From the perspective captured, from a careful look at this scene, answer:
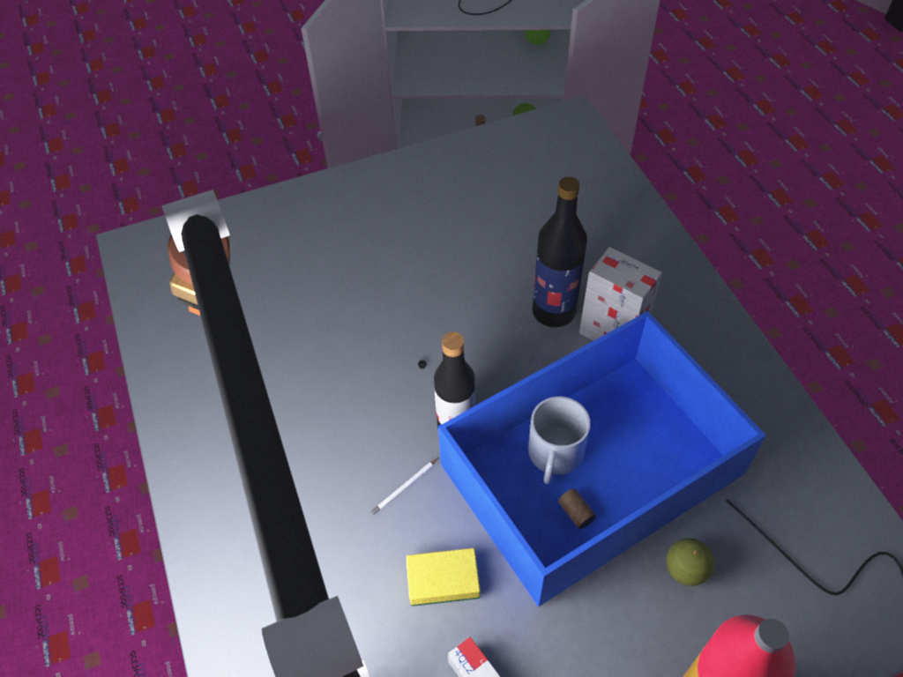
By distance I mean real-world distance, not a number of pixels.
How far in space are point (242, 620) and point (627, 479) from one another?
1.945 ft

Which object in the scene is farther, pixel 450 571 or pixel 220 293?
pixel 450 571

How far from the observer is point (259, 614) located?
3.985 feet

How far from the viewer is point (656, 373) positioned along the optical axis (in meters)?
1.403

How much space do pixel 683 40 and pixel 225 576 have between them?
264.3cm

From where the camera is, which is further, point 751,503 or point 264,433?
point 751,503

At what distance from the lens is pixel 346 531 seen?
128.3 cm

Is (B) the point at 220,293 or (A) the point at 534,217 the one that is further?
(A) the point at 534,217

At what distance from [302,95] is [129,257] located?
5.198ft

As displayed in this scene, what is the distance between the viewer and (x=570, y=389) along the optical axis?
4.545ft

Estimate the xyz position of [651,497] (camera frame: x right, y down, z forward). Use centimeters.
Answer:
(29.7, 23.7, 129.9)

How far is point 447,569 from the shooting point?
1213mm

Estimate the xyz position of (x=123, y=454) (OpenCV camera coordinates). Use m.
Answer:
(-0.836, 0.296, 2.228)

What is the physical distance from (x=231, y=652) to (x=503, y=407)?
510 millimetres

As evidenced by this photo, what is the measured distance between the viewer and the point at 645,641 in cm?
118.1

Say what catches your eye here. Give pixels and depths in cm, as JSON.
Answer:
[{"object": "pen", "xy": [403, 487], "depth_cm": 131.4}, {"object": "box", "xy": [617, 293], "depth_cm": 134.0}]

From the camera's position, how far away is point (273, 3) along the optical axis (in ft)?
10.958

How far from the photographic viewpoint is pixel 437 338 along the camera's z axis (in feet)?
4.858
